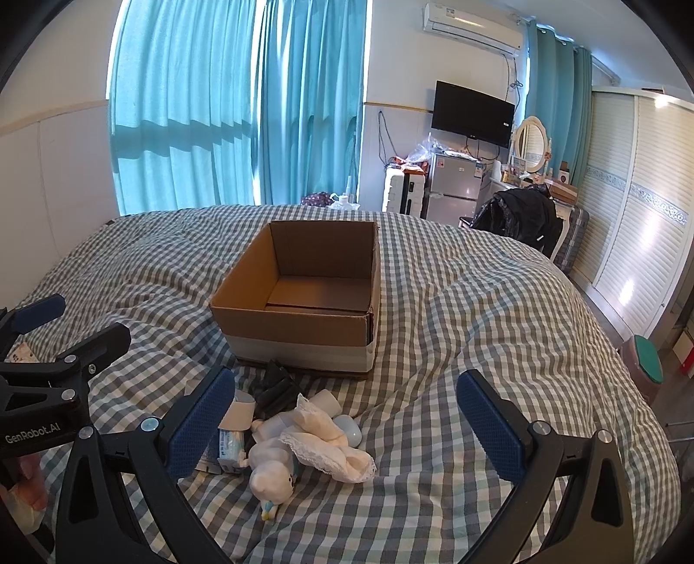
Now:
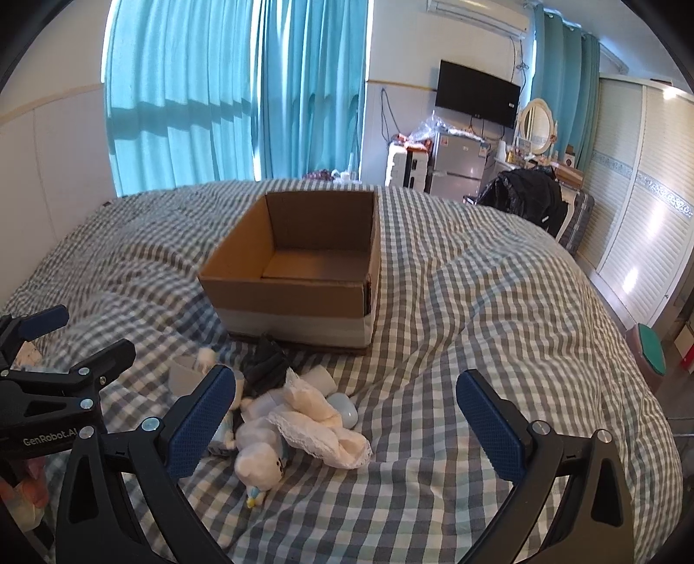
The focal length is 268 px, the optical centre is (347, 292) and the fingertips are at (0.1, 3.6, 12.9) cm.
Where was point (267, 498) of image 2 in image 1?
[279, 512]
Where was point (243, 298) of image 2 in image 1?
[253, 327]
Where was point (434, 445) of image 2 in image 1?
[432, 460]
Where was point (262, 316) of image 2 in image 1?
[269, 343]
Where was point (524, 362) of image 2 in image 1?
[516, 383]
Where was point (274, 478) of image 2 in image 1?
[287, 493]
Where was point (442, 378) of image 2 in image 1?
[439, 399]
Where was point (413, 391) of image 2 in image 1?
[412, 412]
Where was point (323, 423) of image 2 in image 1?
[331, 443]
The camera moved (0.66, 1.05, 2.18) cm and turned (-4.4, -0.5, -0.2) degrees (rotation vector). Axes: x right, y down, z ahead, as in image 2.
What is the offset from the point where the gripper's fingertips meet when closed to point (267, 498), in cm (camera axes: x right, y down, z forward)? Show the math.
Match in image 1: (279, 512)
Lens distortion: too large to triangulate
Estimated depth ~ 16.0 cm
Right of the camera ~ -6.4 cm
Down from the camera ~ 16.5 cm
From the fingertips = (right, down, depth) - fingertips = (-6.4, 16.5, 16.0) - (0.1, 3.6, 12.9) = (-6.5, 12.9, 3.1) cm
Would the fingertips close on that exact spot? no
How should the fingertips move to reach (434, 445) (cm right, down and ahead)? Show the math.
Match in image 1: (432, 460)
Lens distortion: too large to triangulate
Estimated depth ~ 17.4 cm
Right of the camera ~ 6.7 cm
Down from the camera ~ 11.8 cm
From the fingertips = (right, down, depth) - fingertips = (6.7, 11.8, 17.4) - (0.1, 3.6, 12.9) = (6.6, 8.2, 4.5) cm
Would the fingertips close on that exact spot? no
